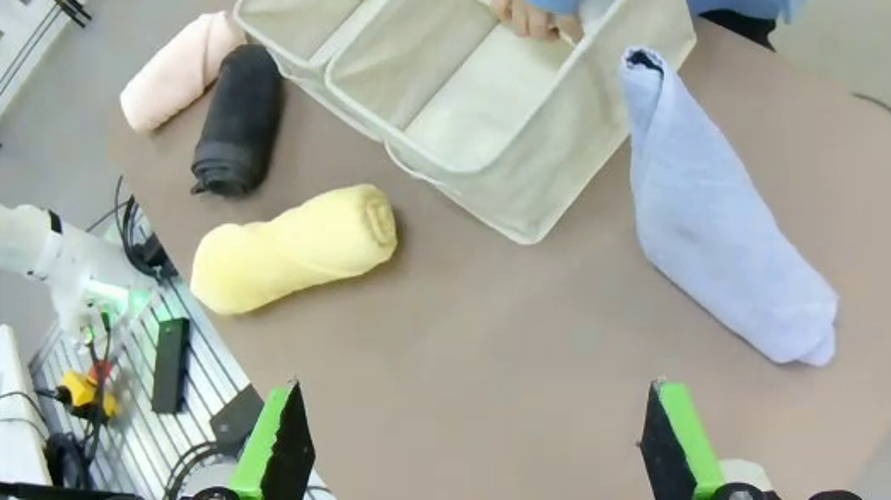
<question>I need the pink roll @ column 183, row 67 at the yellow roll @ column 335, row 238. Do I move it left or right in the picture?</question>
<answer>Right.</answer>
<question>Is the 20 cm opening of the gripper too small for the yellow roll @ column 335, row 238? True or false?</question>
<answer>False.</answer>
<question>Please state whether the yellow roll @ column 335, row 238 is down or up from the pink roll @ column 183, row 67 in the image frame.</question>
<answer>Down.</answer>
